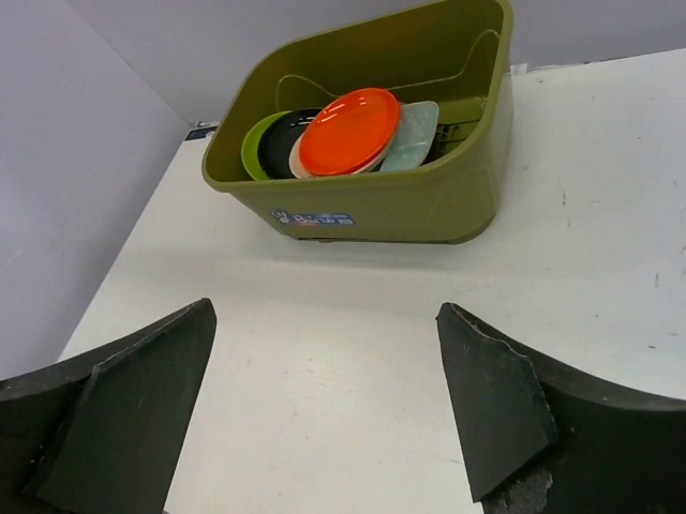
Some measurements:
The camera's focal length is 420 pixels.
If I'm looking through this camera, how far away is the bin at (x=429, y=203)?
44.0 centimetres from the camera.
From where this photo was taken, how far away is the orange plate at (x=348, y=131)?
It's about 57.0 centimetres away.
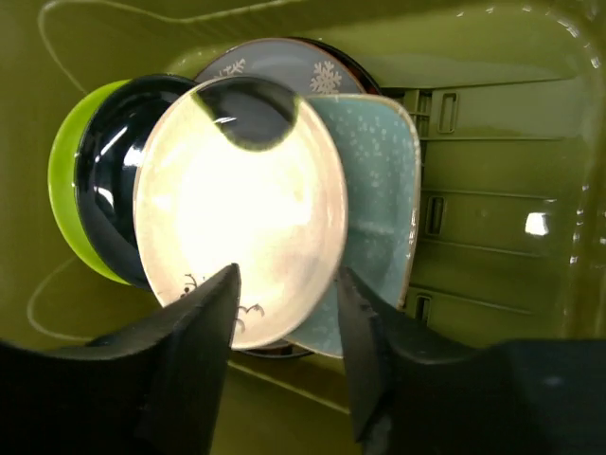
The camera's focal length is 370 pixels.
If I'm looking through this camera, how far away is the cream round plate at (x=236, y=199)?
22.0 centimetres from the camera.
From where this photo was taken, how far away is the spot at (x=84, y=79)?
It's about 29.1 centimetres away.
